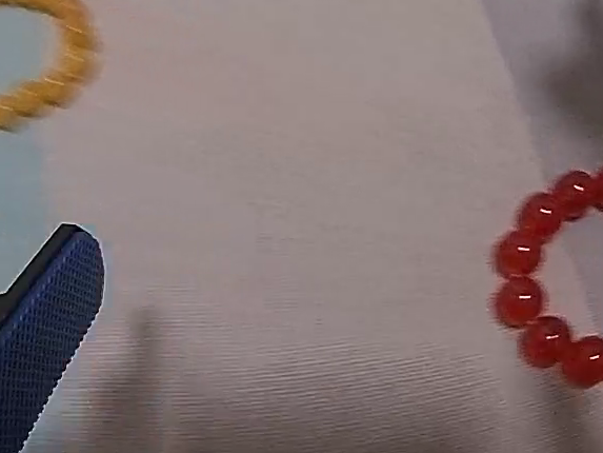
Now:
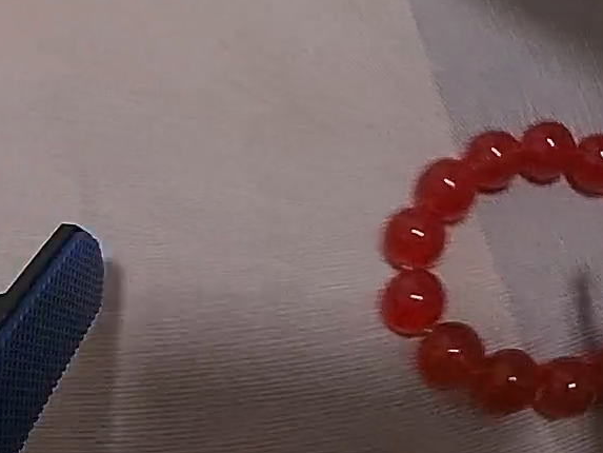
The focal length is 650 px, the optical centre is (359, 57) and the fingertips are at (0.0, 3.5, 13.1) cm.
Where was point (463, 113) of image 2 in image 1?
[550, 156]
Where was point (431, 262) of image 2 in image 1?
[532, 271]
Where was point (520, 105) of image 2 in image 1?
[591, 150]
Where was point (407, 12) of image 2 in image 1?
[505, 73]
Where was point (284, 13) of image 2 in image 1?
[409, 75]
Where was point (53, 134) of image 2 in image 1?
[225, 174]
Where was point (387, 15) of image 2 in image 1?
[490, 76]
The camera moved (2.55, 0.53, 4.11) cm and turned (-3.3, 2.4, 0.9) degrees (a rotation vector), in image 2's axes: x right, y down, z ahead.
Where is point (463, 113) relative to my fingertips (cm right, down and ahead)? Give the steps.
Same point in image 1: (550, 156)
Lens distortion: too large to triangulate
Depth by eye ≈ 15.0 cm
Right of the camera = (x - centre x) × depth / focal length = (463 - 359) × 15.0 / 650 = 2.4 cm
Down from the camera = (y - centre y) × depth / focal length = (113 - 57) × 15.0 / 650 = 1.3 cm
From the fingertips = (right, down, depth) - fingertips = (2.4, 1.3, 15.0) - (0.0, 3.5, 13.1) = (2.4, -2.2, 1.9) cm
Would the fingertips close on that exact spot? no
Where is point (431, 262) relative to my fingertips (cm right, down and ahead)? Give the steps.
Same point in image 1: (532, 271)
Lens distortion: too large to triangulate
Depth by eye ≈ 12.9 cm
Right of the camera = (x - centre x) × depth / focal length = (431 - 359) × 12.9 / 650 = 1.4 cm
Down from the camera = (y - centre y) × depth / focal length = (262 - 57) × 12.9 / 650 = 4.1 cm
From the fingertips = (right, down, depth) - fingertips = (1.4, 4.1, 12.9) - (0.0, 3.5, 13.1) = (1.4, 0.6, -0.2) cm
Would the fingertips close on that exact spot? yes
